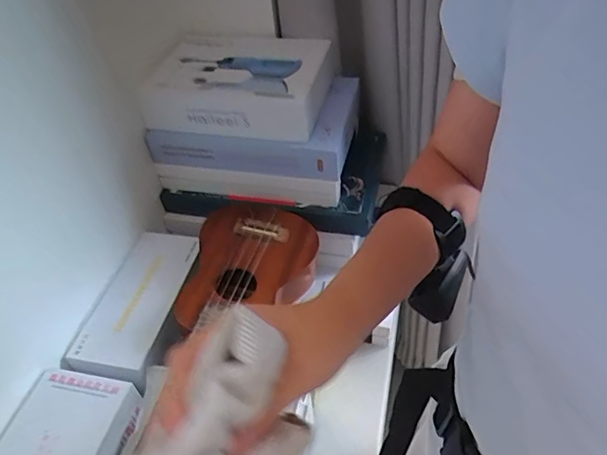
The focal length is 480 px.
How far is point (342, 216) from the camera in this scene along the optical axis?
0.756 meters

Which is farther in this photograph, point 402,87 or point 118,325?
point 402,87

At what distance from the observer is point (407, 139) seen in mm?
840

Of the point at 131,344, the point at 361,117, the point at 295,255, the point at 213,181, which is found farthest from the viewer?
the point at 361,117

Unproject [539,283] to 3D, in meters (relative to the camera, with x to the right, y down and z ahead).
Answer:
(0.118, 0.028, 0.242)

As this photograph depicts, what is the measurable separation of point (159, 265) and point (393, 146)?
18.07 inches

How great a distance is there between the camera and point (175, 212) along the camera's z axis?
2.684ft

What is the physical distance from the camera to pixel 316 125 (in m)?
0.715

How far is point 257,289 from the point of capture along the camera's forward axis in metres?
0.648

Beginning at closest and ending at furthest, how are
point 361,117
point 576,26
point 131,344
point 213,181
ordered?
point 576,26 → point 131,344 → point 213,181 → point 361,117

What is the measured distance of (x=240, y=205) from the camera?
2.474 feet

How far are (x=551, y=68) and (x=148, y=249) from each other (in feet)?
2.073

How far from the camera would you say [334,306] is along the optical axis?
30.7cm

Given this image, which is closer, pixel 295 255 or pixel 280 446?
pixel 280 446

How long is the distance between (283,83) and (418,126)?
25.4 cm

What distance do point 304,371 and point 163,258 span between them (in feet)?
1.729

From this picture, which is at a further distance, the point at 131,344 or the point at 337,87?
the point at 337,87

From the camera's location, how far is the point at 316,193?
74.5cm

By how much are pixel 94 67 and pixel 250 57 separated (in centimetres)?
23.4

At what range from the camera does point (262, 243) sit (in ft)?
2.237

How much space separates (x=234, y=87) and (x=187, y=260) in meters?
0.263

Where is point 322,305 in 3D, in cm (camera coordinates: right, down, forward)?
(1.2, 4.9, 30.3)

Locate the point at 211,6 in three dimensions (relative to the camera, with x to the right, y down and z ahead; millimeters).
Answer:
(-154, -370, 808)
